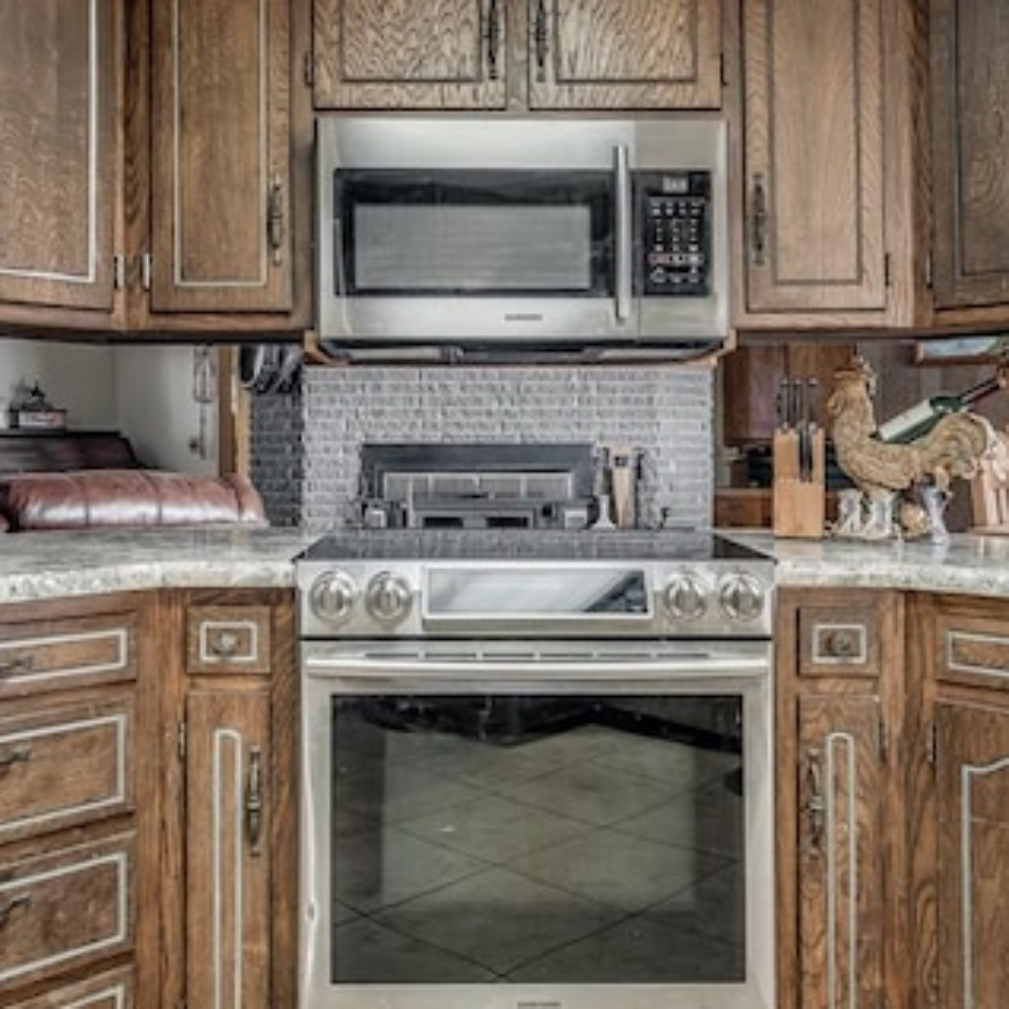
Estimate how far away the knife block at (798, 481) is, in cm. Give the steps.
Edges: (798, 426), (798, 539)
Physical size ≈ 22.5 cm
Size in pixels = 539 − 426 = 113 px
Focal length ≈ 1160 px
Distance from the camera = focal length × physical size / size in pixels = 1160 × 22.5 / 113 = 231.0 cm
